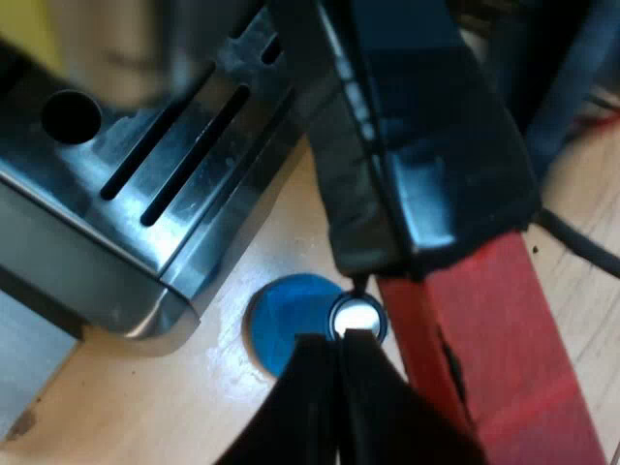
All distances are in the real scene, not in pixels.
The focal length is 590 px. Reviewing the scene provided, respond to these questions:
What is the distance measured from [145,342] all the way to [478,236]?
146mm

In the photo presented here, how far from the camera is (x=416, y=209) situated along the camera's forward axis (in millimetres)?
90

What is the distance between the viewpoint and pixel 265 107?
0.226m

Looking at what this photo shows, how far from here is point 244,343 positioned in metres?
0.265

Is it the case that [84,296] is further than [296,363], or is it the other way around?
[84,296]

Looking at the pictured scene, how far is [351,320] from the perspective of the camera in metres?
0.211

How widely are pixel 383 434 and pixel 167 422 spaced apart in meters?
0.189

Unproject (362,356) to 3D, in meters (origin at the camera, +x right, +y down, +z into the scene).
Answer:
(0.008, 0.019, 0.103)

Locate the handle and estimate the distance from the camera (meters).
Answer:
(446, 223), 0.091 meters

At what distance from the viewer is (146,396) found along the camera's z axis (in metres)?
0.247

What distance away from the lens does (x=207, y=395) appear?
0.837 ft

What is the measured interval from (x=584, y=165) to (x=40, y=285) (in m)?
0.302

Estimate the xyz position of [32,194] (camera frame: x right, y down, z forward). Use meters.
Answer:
(-0.093, -0.017, 0.192)

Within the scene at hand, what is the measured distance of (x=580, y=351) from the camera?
0.328 metres

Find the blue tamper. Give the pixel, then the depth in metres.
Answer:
(286, 329), 0.248 metres

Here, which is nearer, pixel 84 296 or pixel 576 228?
pixel 84 296

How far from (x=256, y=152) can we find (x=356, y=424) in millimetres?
155

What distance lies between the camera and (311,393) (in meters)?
0.091
